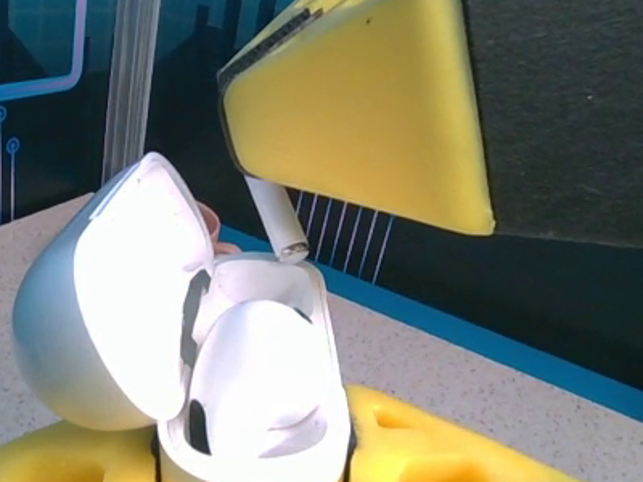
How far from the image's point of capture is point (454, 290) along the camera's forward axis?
2.325ft

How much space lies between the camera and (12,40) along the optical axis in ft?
1.961

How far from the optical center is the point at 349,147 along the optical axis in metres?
0.087

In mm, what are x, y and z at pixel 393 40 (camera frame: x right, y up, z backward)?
(9, 25, -77)

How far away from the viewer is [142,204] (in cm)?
8.0

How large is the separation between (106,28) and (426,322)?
0.504 m

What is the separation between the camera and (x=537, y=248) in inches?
26.01

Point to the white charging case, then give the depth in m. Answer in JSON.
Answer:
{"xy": [253, 439], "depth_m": 0.067}

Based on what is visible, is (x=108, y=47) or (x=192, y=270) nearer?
(x=192, y=270)

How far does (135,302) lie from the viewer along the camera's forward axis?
0.067 m

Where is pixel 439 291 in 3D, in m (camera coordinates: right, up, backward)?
(0.128, -0.055, -0.716)

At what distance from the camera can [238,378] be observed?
67 mm

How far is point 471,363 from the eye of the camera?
625mm

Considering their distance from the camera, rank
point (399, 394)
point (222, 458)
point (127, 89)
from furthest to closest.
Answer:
point (127, 89) → point (399, 394) → point (222, 458)

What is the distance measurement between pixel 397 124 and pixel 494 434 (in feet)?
1.651

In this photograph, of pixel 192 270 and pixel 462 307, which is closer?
pixel 192 270

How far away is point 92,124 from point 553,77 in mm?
758

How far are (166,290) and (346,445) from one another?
2.8cm
